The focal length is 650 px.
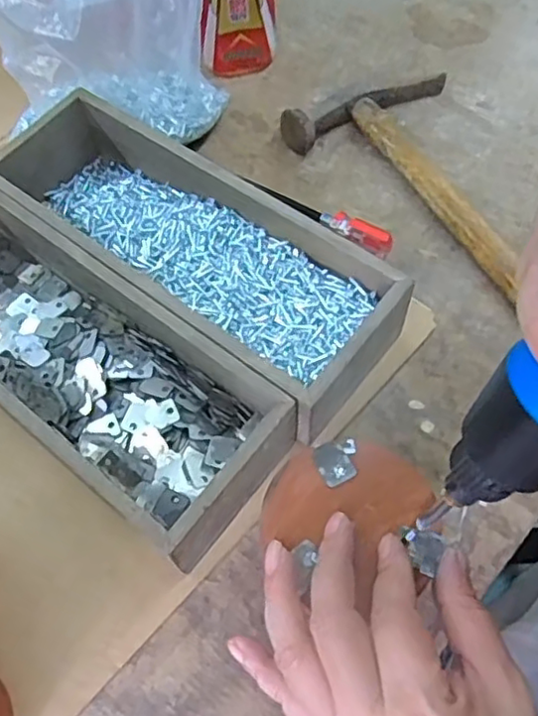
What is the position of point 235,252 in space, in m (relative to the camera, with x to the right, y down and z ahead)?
(-0.022, -0.068, 0.417)

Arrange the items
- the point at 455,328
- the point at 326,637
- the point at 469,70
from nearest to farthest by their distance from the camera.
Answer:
the point at 326,637 < the point at 455,328 < the point at 469,70

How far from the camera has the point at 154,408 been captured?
1.245 ft

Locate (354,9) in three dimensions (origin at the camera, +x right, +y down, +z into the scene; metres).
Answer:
(0.077, -0.318, 0.595)

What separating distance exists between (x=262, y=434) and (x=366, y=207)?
0.23m

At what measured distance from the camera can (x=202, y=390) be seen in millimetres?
379

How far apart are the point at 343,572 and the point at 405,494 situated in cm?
5.4

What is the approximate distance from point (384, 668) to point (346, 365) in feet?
0.52

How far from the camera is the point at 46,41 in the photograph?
16.51 inches

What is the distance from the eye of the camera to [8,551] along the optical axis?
368 millimetres

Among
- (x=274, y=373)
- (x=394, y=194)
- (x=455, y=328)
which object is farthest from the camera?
(x=394, y=194)

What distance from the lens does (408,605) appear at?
0.24 meters

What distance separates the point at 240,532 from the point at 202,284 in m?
0.15

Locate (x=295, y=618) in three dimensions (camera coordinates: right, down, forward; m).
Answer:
(0.010, 0.101, 0.253)

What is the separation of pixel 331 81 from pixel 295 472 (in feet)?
1.27

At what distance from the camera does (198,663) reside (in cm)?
35.1

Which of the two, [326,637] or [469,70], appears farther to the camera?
[469,70]

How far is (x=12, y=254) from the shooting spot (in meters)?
0.46

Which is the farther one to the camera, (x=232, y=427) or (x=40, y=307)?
(x=40, y=307)

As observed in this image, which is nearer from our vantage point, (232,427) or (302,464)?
(302,464)

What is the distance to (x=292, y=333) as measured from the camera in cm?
39.3

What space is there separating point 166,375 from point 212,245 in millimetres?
92

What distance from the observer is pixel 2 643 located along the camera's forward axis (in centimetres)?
34.6
